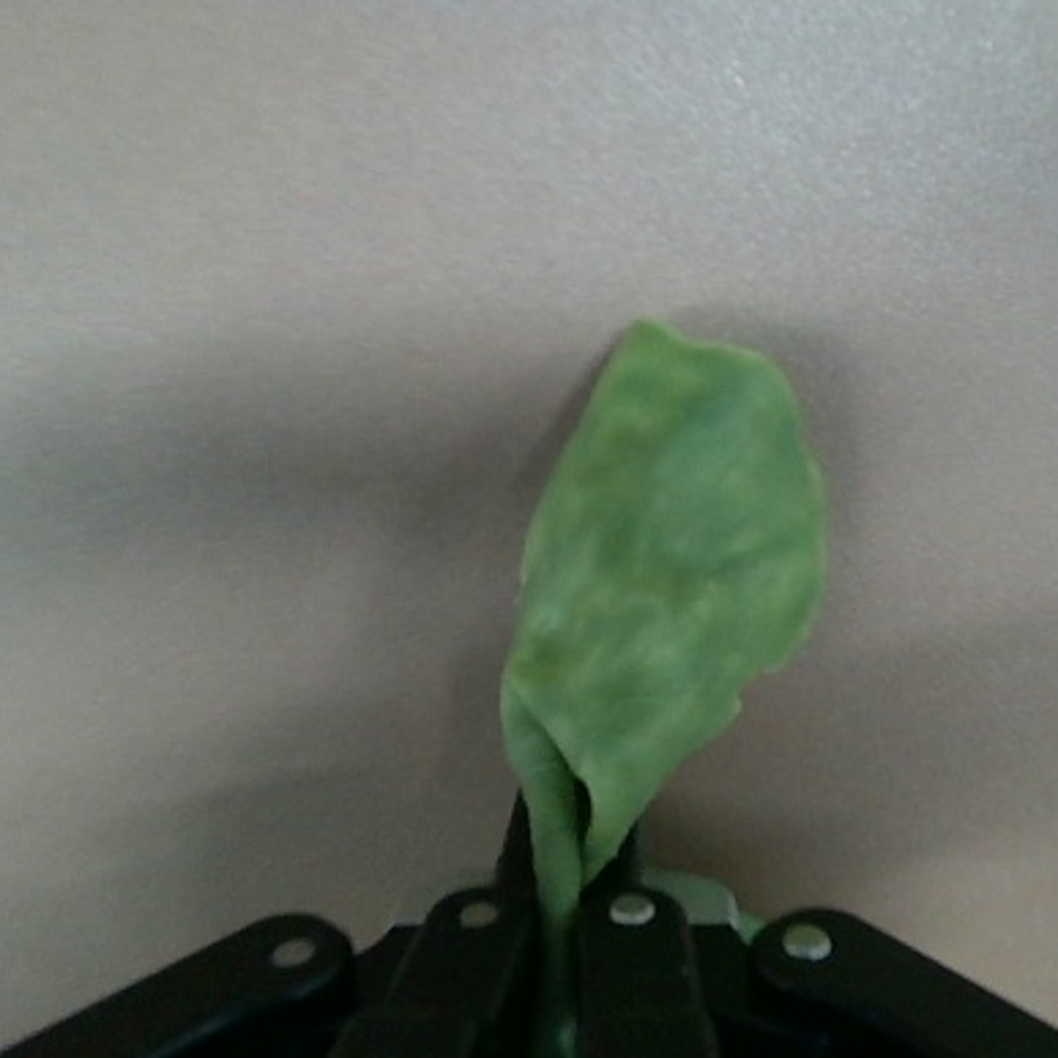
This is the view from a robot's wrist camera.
Operator: The lettuce: how long (meters)?
Robot: About 0.075 m
Operator: Determine whether the lettuce is narrower than 0.02 m. Return a boolean.
Robot: False
